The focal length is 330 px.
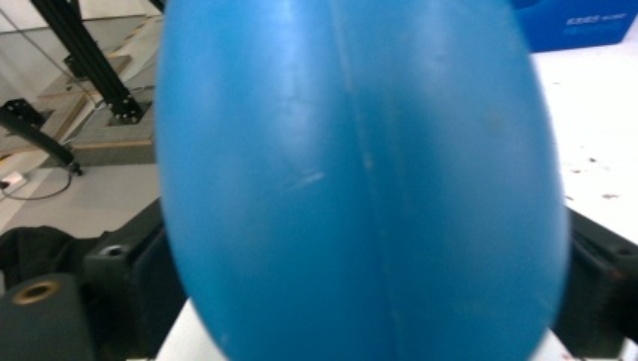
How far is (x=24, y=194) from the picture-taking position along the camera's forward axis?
52.04 inches

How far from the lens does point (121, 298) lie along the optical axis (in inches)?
2.44

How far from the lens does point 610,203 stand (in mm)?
198

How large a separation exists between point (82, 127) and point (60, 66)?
79.0 centimetres

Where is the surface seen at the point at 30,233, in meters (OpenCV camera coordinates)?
(-0.326, 0.061, 0.368)

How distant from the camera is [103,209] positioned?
3.951 feet

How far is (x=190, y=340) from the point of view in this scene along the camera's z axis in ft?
0.59

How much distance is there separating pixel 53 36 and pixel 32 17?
0.883 feet

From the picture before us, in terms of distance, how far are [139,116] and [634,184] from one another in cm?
171.9

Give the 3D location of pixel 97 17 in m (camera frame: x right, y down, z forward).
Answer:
(-1.803, -1.327, 2.642)

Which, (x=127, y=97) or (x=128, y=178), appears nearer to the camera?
(x=128, y=178)

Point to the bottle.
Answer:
[361, 172]

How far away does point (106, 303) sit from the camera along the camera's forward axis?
6.2 centimetres

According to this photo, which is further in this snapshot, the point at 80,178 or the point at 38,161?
the point at 38,161

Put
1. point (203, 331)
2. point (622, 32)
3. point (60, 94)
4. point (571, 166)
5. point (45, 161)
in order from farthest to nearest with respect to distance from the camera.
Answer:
point (60, 94)
point (45, 161)
point (622, 32)
point (571, 166)
point (203, 331)

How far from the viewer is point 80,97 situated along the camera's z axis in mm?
1770

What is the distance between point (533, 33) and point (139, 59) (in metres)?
2.27

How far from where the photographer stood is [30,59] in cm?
219.3
